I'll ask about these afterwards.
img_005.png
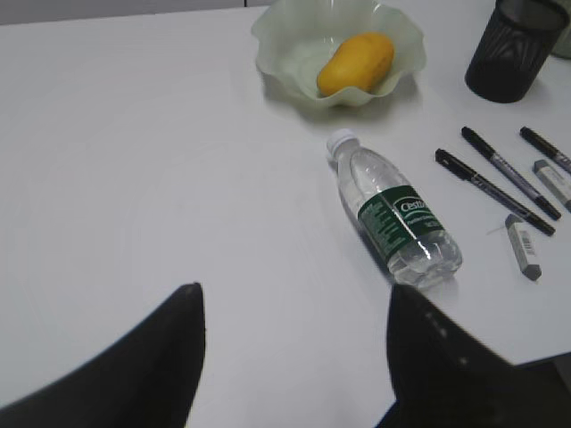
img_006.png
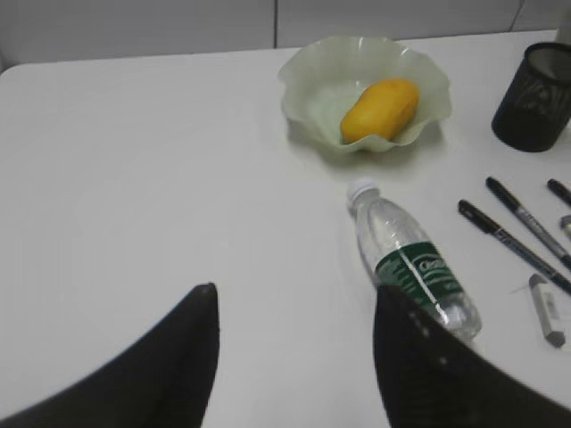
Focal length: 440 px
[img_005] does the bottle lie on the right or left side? right
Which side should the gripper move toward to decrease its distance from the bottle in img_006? right
